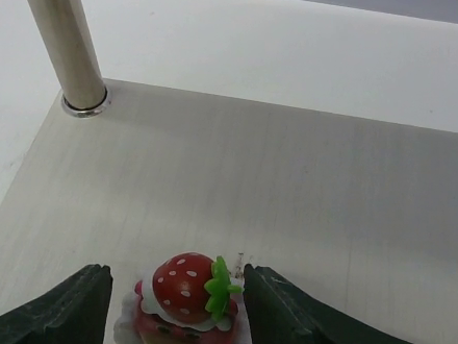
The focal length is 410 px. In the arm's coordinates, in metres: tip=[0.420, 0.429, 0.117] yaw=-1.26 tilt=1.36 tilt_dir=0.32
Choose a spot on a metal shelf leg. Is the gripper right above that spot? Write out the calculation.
Metal shelf leg: at (69, 35)
Going straight down, the gripper lands at: (177, 292)
Error right in the picture: about -0.051 m
Error up in the picture: about 0.115 m
Picture right, in the arm's axes = (cos(yaw), sin(yaw)) = (cos(-1.26), sin(-1.26)) = (0.306, -0.952)
Picture up, in the arm's axes = (-sin(yaw), cos(yaw)) = (0.952, 0.306)
Move = error right * picture right + error up * picture up = -0.051 * (0.306, -0.952) + 0.115 * (0.952, 0.306) = (0.094, 0.084) m
Target = tip + move = (0.420, 0.429) + (0.094, 0.084) = (0.514, 0.513) m
Length of the move = sqrt(0.094^2 + 0.084^2) = 0.126 m
Lined up (within 0.02 m)? 0.126 >= 0.02, so no
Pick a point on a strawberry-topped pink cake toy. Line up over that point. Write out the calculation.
Strawberry-topped pink cake toy: at (186, 322)
Going straight down, the gripper lands at: (177, 292)
Error right in the picture: about 0.007 m
Error up in the picture: about -0.027 m
Picture right, in the arm's axes = (cos(yaw), sin(yaw)) = (cos(-1.26), sin(-1.26)) = (0.306, -0.952)
Picture up, in the arm's axes = (-sin(yaw), cos(yaw)) = (0.952, 0.306)
Move = error right * picture right + error up * picture up = 0.007 * (0.306, -0.952) + (-0.027) * (0.952, 0.306) = (-0.024, -0.015) m
Target = tip + move = (0.420, 0.429) + (-0.024, -0.015) = (0.396, 0.414) m
Length of the move = sqrt((-0.024)^2 + (-0.015)^2) = 0.028 m
Lined up before the move (within 0.02 m)? 0.028 >= 0.02, so no
